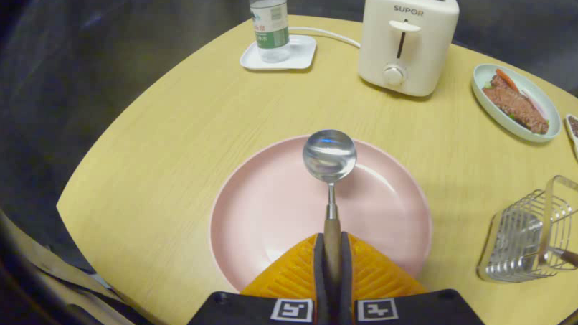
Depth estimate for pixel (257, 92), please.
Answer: 36.8 centimeters
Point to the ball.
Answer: ball not visible
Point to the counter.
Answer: (172, 135)
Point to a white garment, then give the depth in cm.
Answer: no white garment in this image
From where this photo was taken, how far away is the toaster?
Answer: 22.9 centimeters
